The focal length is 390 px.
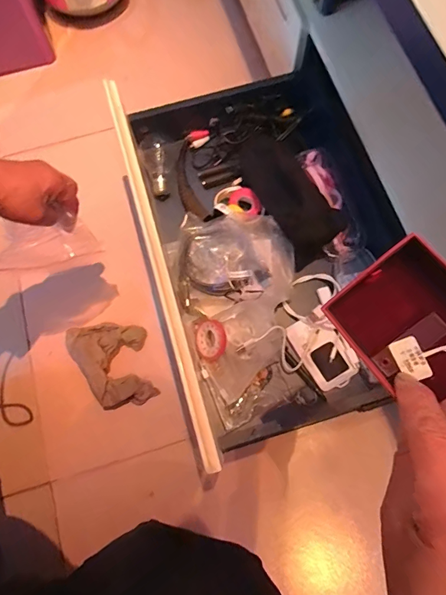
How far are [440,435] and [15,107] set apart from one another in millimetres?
916

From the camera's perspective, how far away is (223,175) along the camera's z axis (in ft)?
2.022

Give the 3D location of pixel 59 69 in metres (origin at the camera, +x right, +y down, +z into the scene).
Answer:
(-0.343, -0.480, 0.817)

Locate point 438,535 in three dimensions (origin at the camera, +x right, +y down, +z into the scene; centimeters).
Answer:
(9.0, 9.9, 16.2)

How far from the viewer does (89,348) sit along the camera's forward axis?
1.966ft

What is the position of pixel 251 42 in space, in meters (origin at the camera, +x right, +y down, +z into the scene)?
(0.061, -0.558, 0.851)

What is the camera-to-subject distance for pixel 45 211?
1.365 feet

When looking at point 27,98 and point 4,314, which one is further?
point 27,98

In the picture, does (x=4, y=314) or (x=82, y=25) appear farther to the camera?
(x=82, y=25)

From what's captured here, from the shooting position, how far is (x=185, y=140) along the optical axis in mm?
626

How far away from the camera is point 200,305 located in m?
0.560

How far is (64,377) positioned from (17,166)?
35.4cm

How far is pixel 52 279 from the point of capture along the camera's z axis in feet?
2.224

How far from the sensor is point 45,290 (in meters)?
0.681

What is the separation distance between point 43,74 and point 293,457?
0.880 metres

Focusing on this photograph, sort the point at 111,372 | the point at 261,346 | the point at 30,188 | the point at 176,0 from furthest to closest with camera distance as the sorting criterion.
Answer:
the point at 176,0 → the point at 111,372 → the point at 261,346 → the point at 30,188

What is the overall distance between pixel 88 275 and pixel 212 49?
61.0 centimetres

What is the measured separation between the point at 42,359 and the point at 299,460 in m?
0.438

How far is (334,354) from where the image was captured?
51.9cm

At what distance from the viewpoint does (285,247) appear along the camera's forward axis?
549mm

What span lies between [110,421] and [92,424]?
28mm

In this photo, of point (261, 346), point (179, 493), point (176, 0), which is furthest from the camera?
point (176, 0)

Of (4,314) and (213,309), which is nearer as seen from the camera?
(213,309)
